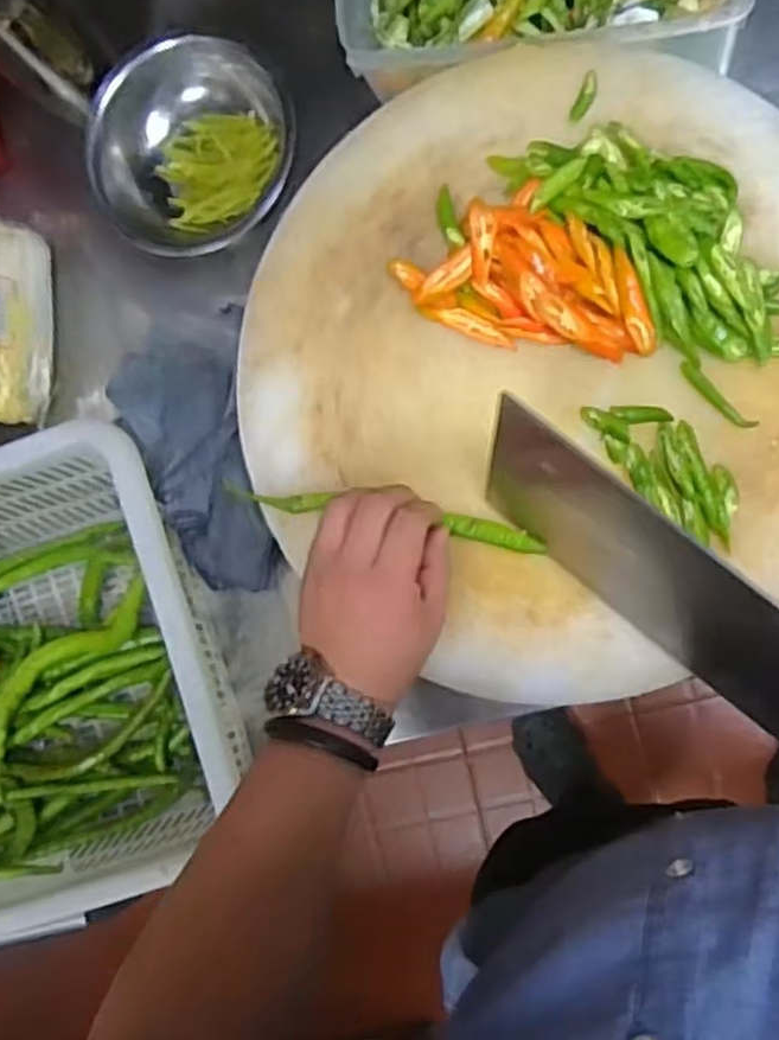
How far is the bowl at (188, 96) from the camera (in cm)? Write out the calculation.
Edges: (188, 34), (188, 258)
Actual size ≈ 16.9 cm
Size in pixels = 258 - 34 = 224 px
Focal length ≈ 800 px
Depth = focal length * actual size / size in pixels = 800 * 16.9 / 224 = 60.4 cm
